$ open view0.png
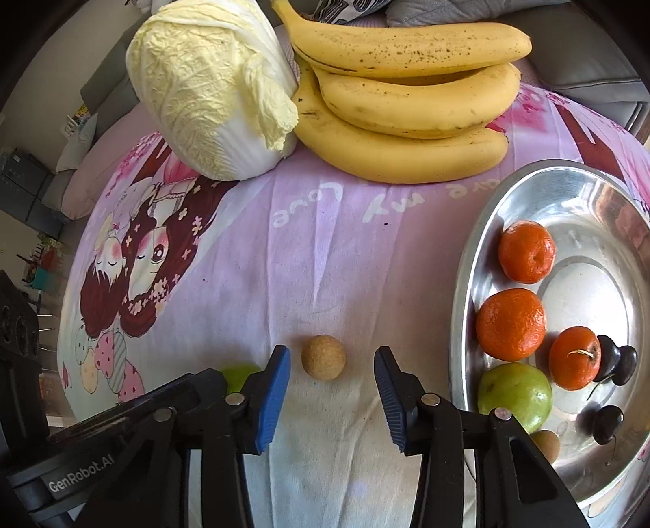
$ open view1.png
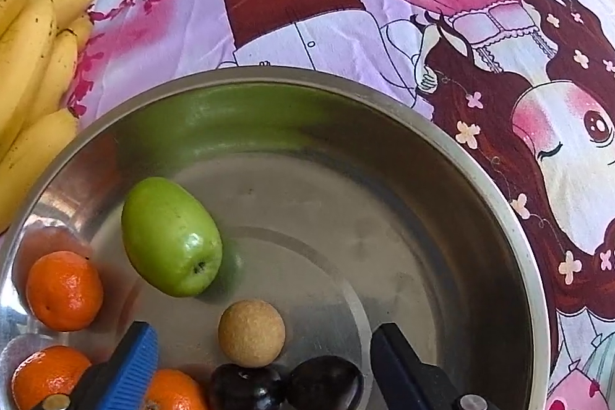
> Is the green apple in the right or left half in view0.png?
right
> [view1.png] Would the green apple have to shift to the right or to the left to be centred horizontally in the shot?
right
